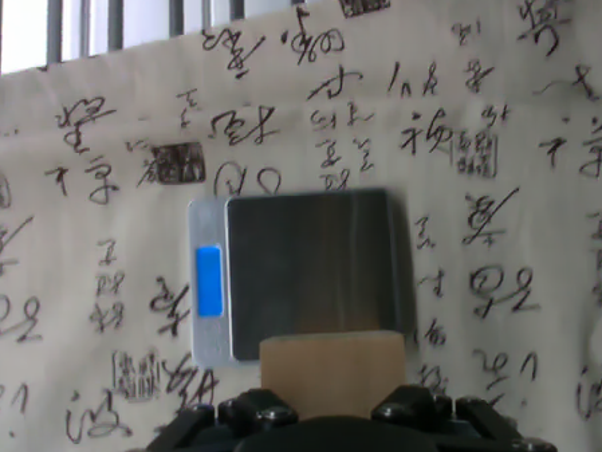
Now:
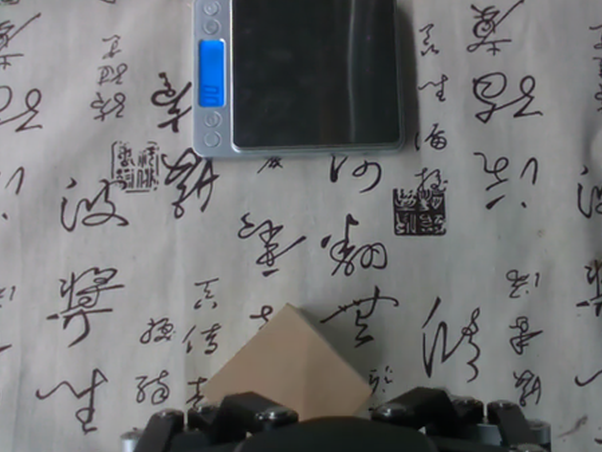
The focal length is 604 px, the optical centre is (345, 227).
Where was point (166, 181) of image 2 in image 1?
[168, 389]
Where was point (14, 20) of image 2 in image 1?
[7, 225]
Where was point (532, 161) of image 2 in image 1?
[531, 356]
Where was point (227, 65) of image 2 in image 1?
[224, 272]
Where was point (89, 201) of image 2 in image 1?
[93, 412]
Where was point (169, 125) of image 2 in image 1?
[168, 329]
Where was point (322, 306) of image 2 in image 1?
out of view
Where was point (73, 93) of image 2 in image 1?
[71, 301]
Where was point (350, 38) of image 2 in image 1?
[346, 239]
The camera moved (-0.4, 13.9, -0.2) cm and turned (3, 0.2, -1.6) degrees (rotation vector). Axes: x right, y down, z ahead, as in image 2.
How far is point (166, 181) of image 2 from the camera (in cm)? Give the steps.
Match in image 1: (168, 389)
Lens distortion: small
Without the rotation = (168, 389) rotated by (-3, -0.2, 1.6) degrees = (158, 418)
Disparity in y = 418 - 181 = 237 px
Pixels from centre = 418 - 227 = 191 px
Depth = (focal length * move down - pixels from centre * move ahead) / disparity = (604 * 13.9 - 191 * (-0.2)) / 237 = (8395.6 - (-38.2)) / 237 = 8433.8 / 237 = 35.6 cm
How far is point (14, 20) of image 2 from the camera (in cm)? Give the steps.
Match in image 1: (7, 225)
Lens distortion: small
Without the rotation = (7, 225) rotated by (-3, -0.2, 1.6) degrees = (4, 247)
Disparity in y = 247 - 20 = 227 px
Pixels from centre = 247 - 227 = 20 px
Depth = (focal length * move down - pixels from centre * move ahead) / disparity = (604 * 13.9 - 20 * (-0.2)) / 227 = (8395.6 - (-4)) / 227 = 8399.6 / 227 = 37.0 cm
